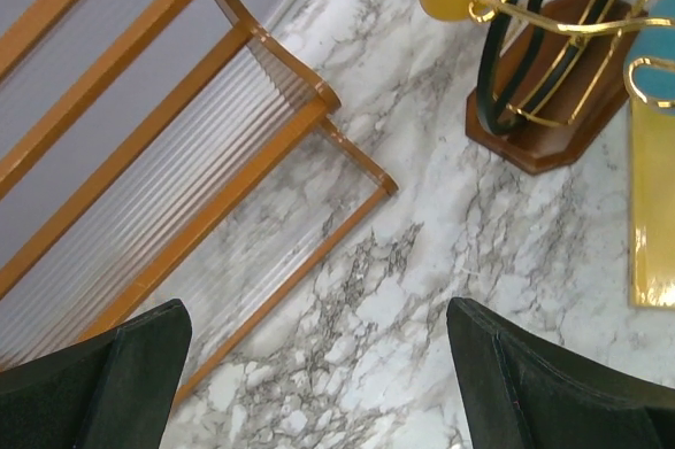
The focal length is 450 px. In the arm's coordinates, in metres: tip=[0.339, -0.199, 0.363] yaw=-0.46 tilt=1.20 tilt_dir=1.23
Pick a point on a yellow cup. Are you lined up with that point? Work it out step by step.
Yellow cup: at (442, 2)
Going straight down, the gripper lands at: (430, 367)
Gap right in the image ≈ 0.049 m
Gap up in the image ≈ 0.320 m
Image right, in the arm's axes = (cos(yaw), sin(yaw)) = (cos(-0.46), sin(-0.46)) = (0.896, -0.444)
Image up, in the arm's axes = (-sin(yaw), cos(yaw)) = (0.444, 0.896)
Move = gap right · image right + gap up · image up = 0.049 · (0.896, -0.444) + 0.320 · (0.444, 0.896) = (0.186, 0.265) m
New position = tip + move = (0.339, -0.199) + (0.186, 0.265) = (0.525, 0.066) m
Distance to move = √(0.186² + 0.265²) = 0.324 m
Lined up (within 0.02 m)? 0.324 ≥ 0.02, so no
